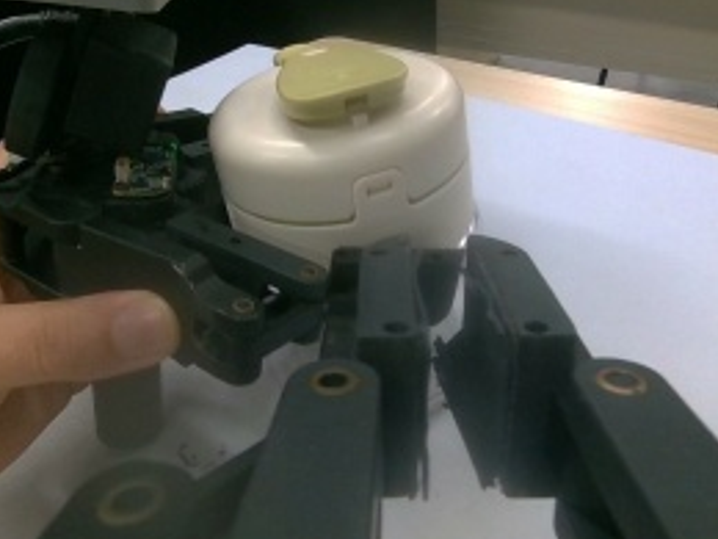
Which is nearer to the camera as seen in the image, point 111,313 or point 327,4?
point 111,313

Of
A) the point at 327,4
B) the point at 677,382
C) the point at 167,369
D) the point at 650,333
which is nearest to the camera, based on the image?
the point at 677,382

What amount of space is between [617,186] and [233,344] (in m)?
0.253

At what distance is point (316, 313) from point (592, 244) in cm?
18.1

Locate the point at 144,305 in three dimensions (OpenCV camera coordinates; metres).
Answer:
(-0.049, 0.008, 0.140)

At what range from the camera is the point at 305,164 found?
0.498 feet

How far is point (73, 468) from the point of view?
22.7 cm

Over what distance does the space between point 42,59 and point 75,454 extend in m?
0.150

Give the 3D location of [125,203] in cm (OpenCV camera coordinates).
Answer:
(-6.1, -1.7, 15.8)

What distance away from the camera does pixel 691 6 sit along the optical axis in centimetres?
123.6

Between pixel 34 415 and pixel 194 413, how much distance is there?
64 mm

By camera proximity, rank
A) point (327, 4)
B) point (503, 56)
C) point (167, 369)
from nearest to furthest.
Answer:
point (167, 369)
point (327, 4)
point (503, 56)

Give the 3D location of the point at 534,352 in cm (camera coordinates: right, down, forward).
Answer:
(2.2, 1.0, 7.4)

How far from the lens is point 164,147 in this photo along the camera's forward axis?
183 mm

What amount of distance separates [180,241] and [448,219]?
7.4 cm

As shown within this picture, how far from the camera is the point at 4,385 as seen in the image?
14.7cm

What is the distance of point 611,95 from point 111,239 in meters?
0.413

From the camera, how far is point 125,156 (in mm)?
162

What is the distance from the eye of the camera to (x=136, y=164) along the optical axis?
0.550ft

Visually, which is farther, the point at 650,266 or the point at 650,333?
the point at 650,266

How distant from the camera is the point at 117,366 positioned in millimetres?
143

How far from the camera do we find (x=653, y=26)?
4.316 feet

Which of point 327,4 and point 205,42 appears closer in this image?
point 205,42
